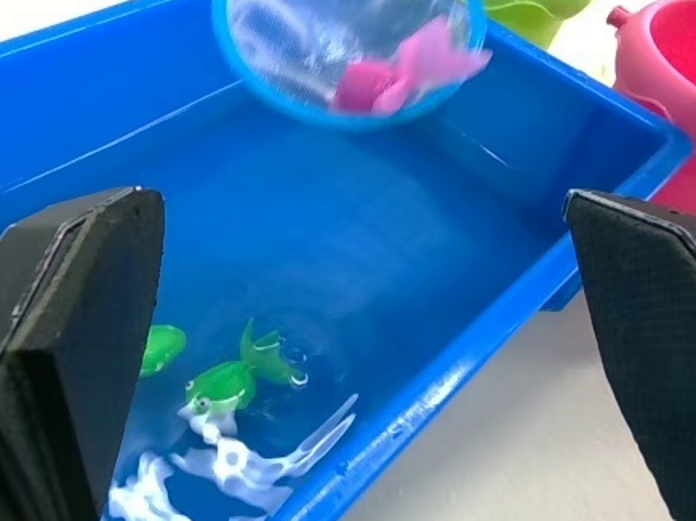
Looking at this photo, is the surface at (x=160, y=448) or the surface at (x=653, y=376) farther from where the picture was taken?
the surface at (x=160, y=448)
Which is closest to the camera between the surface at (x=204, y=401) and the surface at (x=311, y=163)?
the surface at (x=204, y=401)
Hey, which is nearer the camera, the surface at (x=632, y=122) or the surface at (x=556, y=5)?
the surface at (x=632, y=122)
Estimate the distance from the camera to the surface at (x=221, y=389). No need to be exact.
20 centimetres
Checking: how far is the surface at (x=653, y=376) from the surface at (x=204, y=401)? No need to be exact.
15 centimetres
